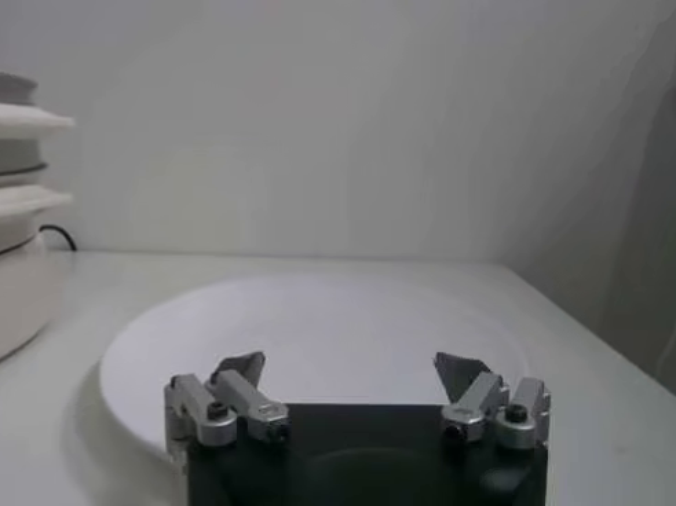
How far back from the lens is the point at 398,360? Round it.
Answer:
38 centimeters
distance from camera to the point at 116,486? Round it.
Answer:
24 centimeters
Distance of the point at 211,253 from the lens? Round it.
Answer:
68 centimeters
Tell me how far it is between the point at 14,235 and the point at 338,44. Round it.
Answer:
44 centimeters
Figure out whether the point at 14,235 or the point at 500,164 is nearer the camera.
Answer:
the point at 14,235
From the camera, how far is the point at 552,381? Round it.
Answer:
37 centimeters
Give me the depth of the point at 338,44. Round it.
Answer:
59 centimeters
